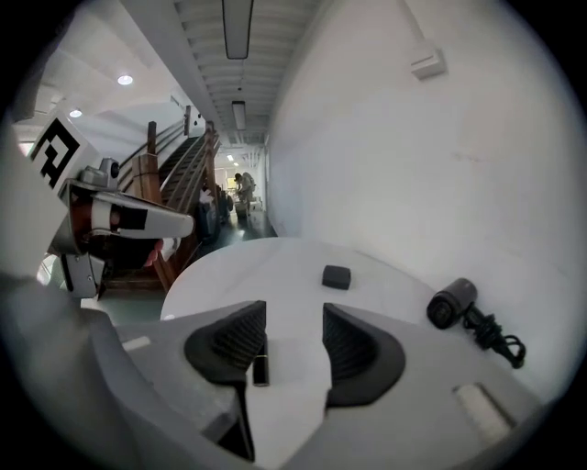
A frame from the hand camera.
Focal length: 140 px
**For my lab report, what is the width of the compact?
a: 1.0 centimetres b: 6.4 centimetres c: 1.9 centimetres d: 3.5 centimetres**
b

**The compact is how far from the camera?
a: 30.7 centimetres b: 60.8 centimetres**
a

